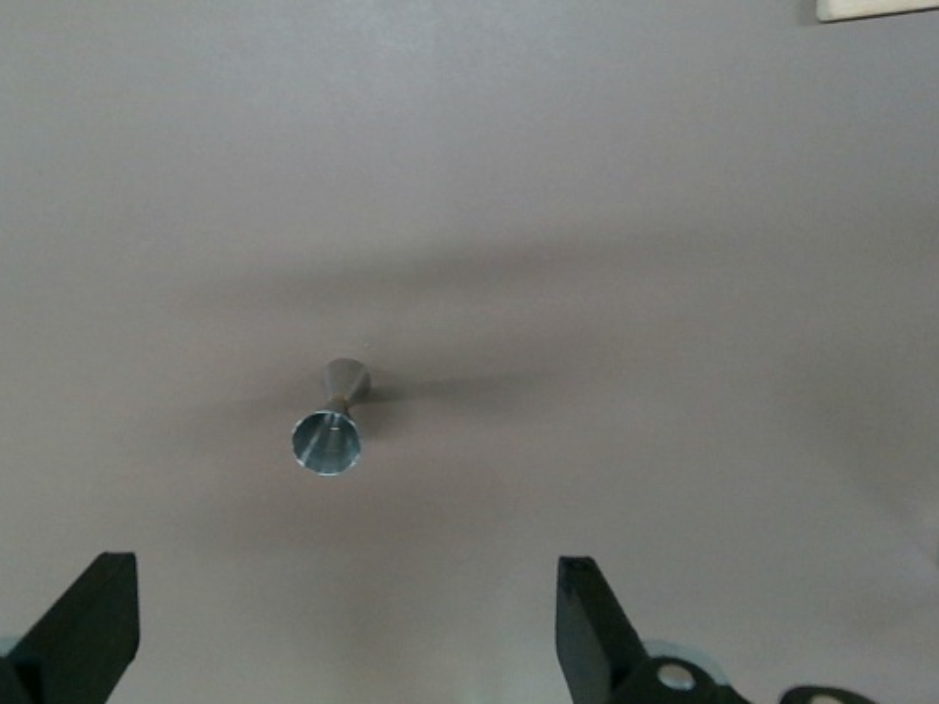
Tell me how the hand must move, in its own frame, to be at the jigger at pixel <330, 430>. left 1.4 inches / down 2.2 inches / forward 12.5 inches
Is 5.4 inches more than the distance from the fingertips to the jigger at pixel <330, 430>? no
